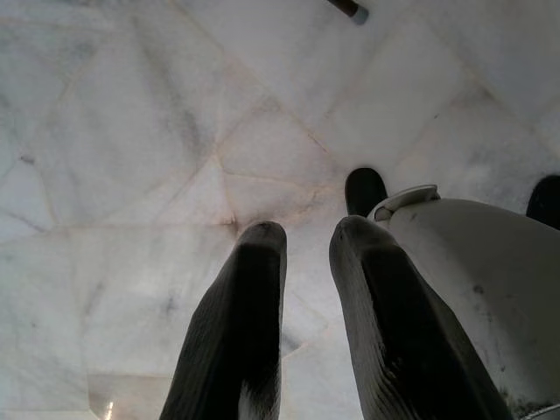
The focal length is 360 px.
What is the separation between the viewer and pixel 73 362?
0.760 meters

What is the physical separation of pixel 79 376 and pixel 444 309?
2.966ft

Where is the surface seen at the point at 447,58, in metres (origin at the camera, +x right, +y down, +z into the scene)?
(0.272, -0.250, 0.579)

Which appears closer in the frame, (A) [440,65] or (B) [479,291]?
(B) [479,291]

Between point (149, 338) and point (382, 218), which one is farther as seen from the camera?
point (149, 338)

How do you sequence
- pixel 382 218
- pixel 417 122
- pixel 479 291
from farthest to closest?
pixel 417 122, pixel 382 218, pixel 479 291

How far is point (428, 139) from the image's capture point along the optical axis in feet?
1.970

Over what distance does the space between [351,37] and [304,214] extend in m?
0.313

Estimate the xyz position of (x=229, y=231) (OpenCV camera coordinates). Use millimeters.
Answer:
(-98, 40, 673)

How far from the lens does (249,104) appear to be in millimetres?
635

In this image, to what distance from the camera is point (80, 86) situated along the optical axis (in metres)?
0.671

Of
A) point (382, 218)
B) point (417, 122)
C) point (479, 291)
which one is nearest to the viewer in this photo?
point (479, 291)

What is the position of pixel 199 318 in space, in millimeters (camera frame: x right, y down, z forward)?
(-15, 20, 67)

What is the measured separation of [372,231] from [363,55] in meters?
0.587

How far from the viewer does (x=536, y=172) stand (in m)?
0.583

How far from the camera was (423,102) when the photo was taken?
0.594 metres

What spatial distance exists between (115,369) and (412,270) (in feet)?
2.765

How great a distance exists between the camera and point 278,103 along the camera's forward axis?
0.627m

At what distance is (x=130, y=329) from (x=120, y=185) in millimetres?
296

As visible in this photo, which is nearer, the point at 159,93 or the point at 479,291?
the point at 479,291

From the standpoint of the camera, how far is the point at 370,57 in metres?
0.594

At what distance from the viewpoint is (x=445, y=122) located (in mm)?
593

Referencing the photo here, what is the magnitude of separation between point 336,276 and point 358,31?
597mm
